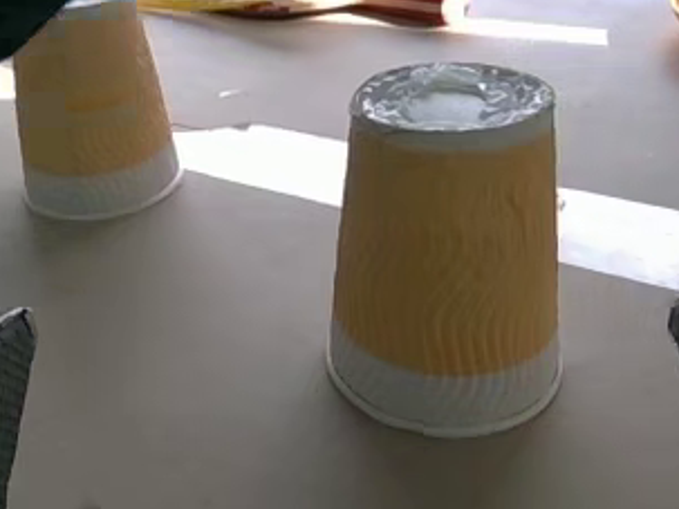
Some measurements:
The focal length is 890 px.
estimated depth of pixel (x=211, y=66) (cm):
53.3
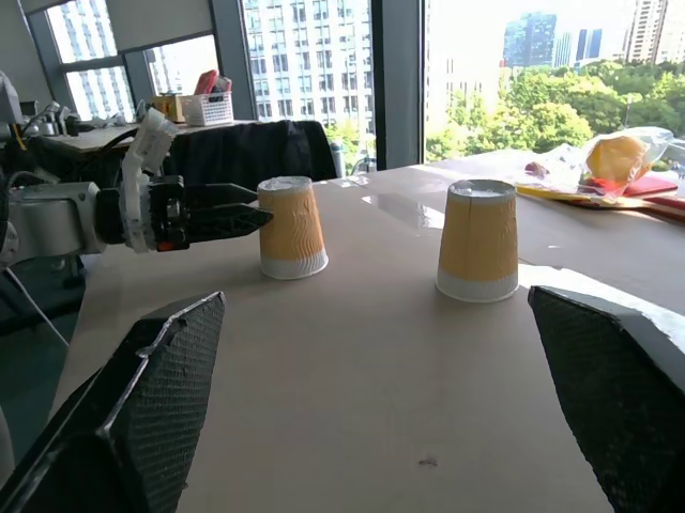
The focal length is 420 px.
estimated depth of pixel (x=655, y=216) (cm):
49.8
